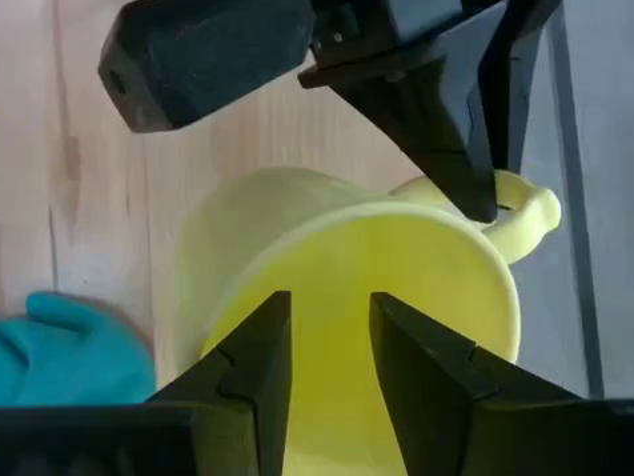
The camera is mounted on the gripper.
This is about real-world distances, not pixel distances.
What is the distance between the spot at pixel 422,356 and the spot at pixel 405,391, measured point to point?
12 mm
What distance separates the spot at pixel 405,391 from the camera?
(1) 55 mm
(2) 203 mm
(3) 131 mm
(4) 85 mm
(4) 85 mm
What depth would a depth sensor at the camera report for the spot at pixel 123,34?
(1) 131 mm
(2) 253 mm
(3) 68 mm
(4) 488 mm
(3) 68 mm
